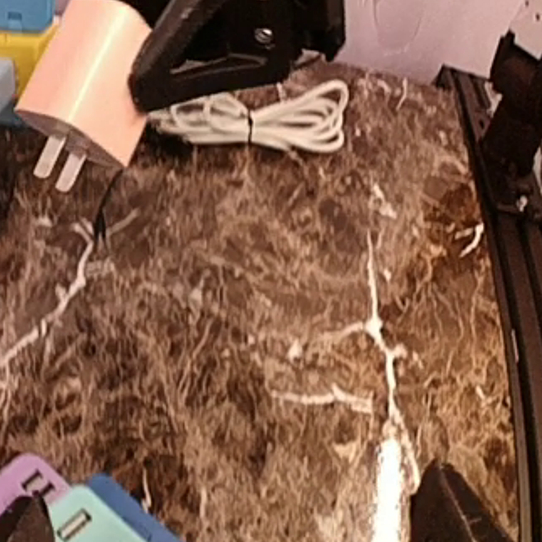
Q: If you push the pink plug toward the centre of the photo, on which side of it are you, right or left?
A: Left.
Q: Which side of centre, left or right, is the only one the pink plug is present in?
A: Left.
